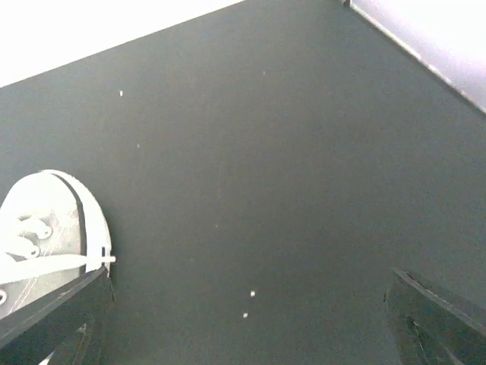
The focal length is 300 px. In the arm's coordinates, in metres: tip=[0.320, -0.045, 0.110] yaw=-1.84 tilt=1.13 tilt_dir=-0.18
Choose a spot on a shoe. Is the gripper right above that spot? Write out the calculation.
Shoe: pixel (55, 235)
Spot straight below the gripper: (279, 347)
Gap right in the picture ≈ -0.151 m
Gap up in the picture ≈ 0.067 m
Picture right, in the arm's axes = (cos(yaw), sin(yaw)) = (cos(-1.84), sin(-1.84)) = (-0.266, -0.964)
Picture up, in the arm's axes = (-sin(yaw), cos(yaw)) = (0.964, -0.266)
Move = gap right * picture right + gap up * picture up = -0.151 * (-0.266, -0.964) + 0.067 * (0.964, -0.266) = (0.105, 0.128) m
Goal = tip + move = (0.320, -0.045) + (0.105, 0.128) = (0.425, 0.083) m
Distance to move = sqrt(0.105^2 + 0.128^2) = 0.166 m
Lined up (within 0.02 m)? 0.166 >= 0.02, so no
